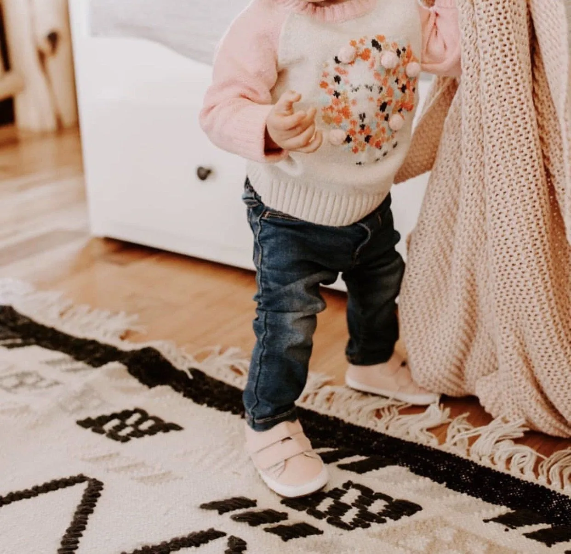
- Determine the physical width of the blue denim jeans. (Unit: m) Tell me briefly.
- I'd put it at 0.20 m.
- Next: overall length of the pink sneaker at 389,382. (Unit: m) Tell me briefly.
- Maybe 0.14 m.
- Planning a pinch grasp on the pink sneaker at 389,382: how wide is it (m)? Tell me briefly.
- 0.06 m, roughly.
